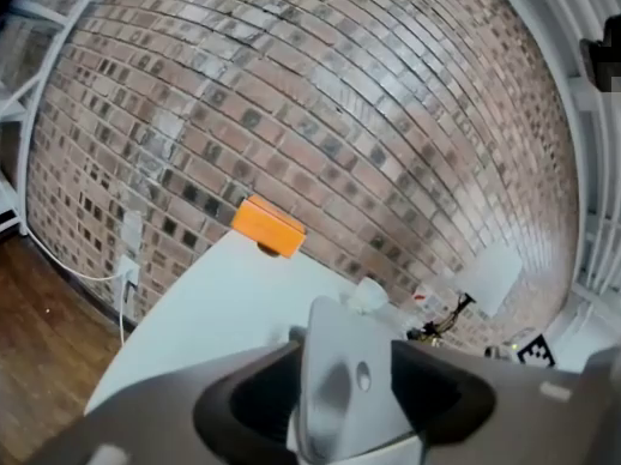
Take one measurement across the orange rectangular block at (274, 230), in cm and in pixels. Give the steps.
Actual size: about 14.8 cm
Edge pixels: (238, 207), (300, 246)
Size in the image = sqrt((300 - 238)^2 + (246 - 207)^2) = 73 px
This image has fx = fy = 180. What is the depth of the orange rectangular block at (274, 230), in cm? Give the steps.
Distance from the camera = focal length * actual size / size in the image = 180 * 14.8 / 73 = 36.5 cm
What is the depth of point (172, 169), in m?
0.32
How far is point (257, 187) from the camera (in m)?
0.39
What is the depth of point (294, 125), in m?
0.35
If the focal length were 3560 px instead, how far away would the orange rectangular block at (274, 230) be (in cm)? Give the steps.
Distance from the camera = focal length * actual size / size in the image = 3560 * 14.8 / 73 = 721.8 cm
